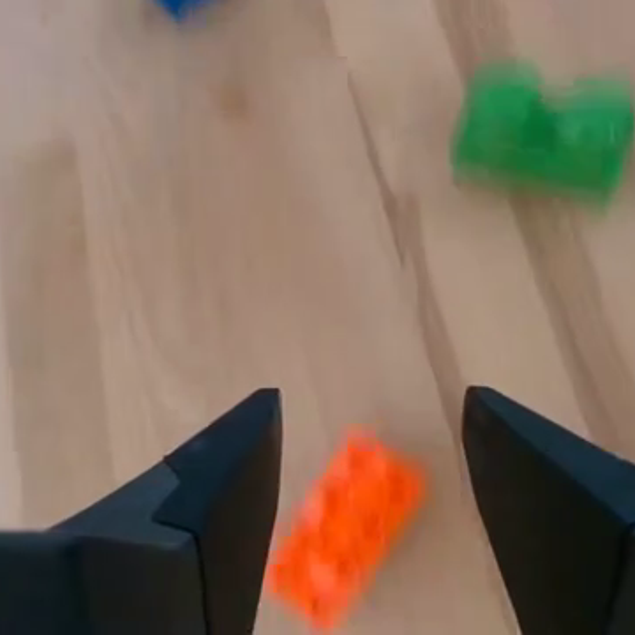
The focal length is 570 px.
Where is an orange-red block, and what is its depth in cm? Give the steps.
Pixel: (364, 500)
Endpoints: (305, 506), (382, 557)
Size in the image = sqrt((382 - 305)^2 + (557 - 506)^2) = 92 px
Actual size ≈ 3.1 cm
Depth = focal length * actual size / size in the image = 570 * 3.1 / 92 = 19.2 cm
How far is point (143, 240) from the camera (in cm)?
26.9
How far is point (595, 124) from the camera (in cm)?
20.0
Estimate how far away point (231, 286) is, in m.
0.253
